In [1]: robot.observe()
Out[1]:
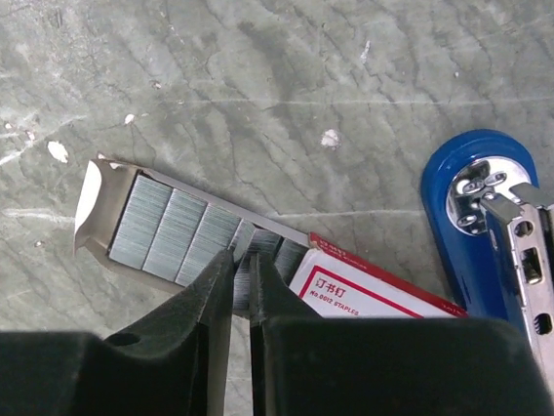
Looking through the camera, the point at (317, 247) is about 15cm away.
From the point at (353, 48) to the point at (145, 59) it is 7cm.
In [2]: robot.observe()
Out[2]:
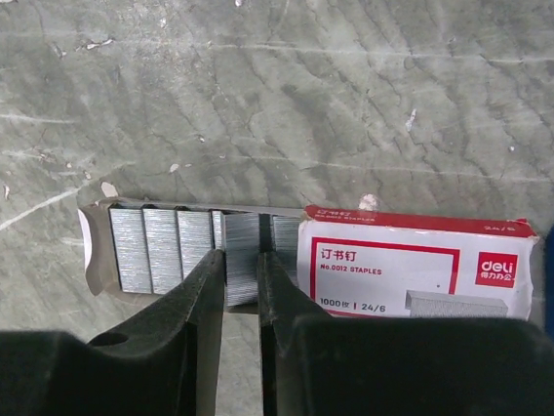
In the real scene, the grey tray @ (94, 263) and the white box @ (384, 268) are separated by 11cm, point to point.
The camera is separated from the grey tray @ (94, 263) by 16cm.
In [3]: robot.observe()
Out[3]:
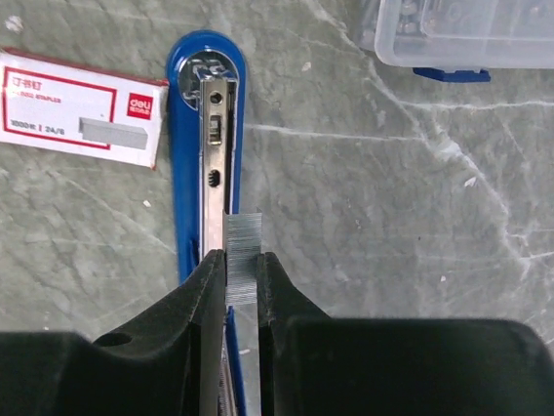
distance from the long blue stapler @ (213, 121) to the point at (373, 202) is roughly 12cm
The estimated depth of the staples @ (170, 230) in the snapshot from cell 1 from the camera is 15cm.
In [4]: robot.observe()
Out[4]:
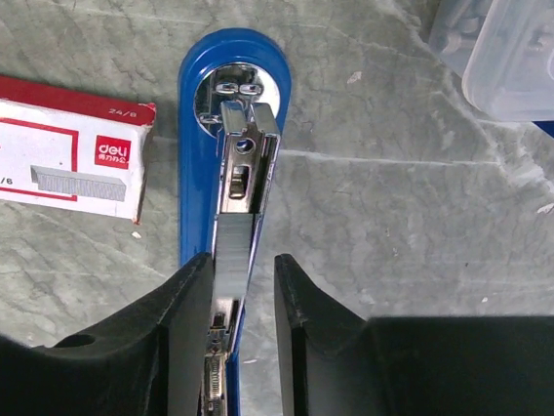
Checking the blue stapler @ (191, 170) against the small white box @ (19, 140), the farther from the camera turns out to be the blue stapler.
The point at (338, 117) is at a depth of 16cm.
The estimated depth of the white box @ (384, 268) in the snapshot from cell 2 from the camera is 14cm.
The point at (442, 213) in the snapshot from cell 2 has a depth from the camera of 14cm.
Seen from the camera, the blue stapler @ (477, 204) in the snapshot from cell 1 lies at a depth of 14cm.
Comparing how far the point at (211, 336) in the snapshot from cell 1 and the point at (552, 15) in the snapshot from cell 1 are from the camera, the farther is the point at (552, 15) in the snapshot from cell 1.
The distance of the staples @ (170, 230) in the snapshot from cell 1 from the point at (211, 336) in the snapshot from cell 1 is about 8cm.
